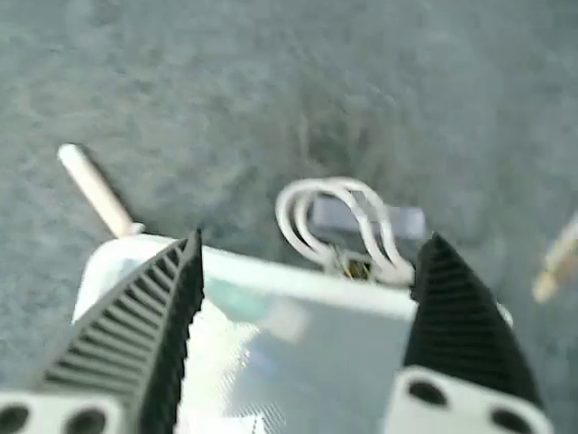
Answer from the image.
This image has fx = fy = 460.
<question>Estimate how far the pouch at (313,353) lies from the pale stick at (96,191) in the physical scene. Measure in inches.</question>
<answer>6.0 inches.</answer>
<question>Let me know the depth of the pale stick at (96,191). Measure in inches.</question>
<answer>10.2 inches.</answer>
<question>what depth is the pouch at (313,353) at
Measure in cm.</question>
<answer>25.2 centimeters.</answer>
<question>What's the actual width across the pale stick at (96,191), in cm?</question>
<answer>1.4 centimeters.</answer>
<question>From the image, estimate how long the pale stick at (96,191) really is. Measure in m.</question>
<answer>0.070 meters.</answer>
